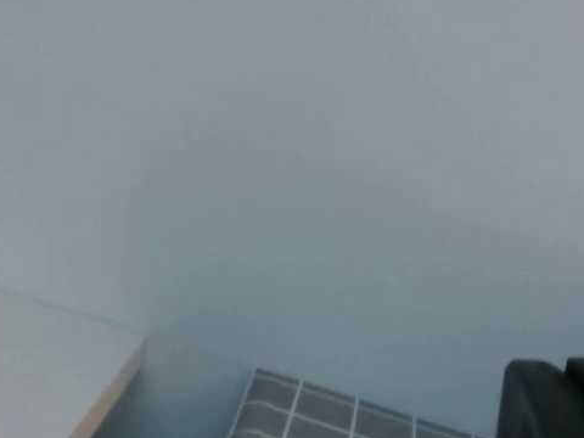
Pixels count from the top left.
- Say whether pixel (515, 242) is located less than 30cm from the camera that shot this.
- No
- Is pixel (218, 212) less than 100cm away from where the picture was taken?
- Yes
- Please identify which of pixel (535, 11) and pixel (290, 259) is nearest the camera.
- Pixel (535, 11) is nearer the lens.
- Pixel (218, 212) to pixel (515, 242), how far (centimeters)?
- 24.2cm
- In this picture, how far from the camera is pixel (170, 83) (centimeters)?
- Roughly 59.0cm from the viewpoint.
